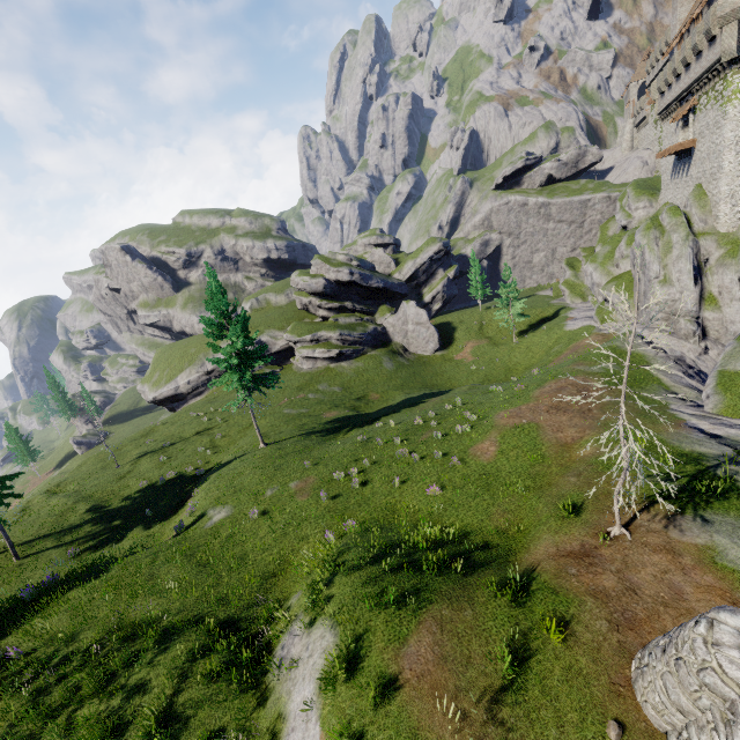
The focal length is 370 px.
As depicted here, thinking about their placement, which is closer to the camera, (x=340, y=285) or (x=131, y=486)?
(x=131, y=486)

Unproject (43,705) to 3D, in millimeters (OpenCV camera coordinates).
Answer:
(-11428, 11752, 12945)

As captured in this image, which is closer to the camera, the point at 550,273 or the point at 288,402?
the point at 288,402

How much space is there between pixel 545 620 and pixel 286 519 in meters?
13.7

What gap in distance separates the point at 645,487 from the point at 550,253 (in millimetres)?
62756

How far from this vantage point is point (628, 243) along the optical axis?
140ft

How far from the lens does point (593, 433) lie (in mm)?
19172

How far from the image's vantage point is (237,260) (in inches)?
3004

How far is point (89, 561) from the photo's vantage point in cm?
2400

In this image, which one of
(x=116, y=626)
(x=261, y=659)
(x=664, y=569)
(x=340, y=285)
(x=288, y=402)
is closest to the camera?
(x=664, y=569)

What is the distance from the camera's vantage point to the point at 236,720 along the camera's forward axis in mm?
10930

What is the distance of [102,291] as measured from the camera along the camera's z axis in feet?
257

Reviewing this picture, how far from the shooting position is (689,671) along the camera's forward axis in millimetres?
6609

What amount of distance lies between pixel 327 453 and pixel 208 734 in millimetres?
17030

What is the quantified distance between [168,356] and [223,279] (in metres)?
21.7

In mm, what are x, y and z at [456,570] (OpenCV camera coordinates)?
(3070, 7150, 13188)

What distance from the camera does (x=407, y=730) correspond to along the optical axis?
28.2 ft

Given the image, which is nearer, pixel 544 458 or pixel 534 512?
pixel 534 512

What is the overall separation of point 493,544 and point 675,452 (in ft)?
29.8

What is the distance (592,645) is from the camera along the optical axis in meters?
9.45

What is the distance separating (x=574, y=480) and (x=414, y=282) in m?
53.6

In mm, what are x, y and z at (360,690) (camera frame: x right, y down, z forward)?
(-254, 8279, 9547)

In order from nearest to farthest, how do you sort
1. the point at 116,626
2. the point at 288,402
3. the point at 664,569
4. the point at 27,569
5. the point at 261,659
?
the point at 664,569 < the point at 261,659 < the point at 116,626 < the point at 27,569 < the point at 288,402
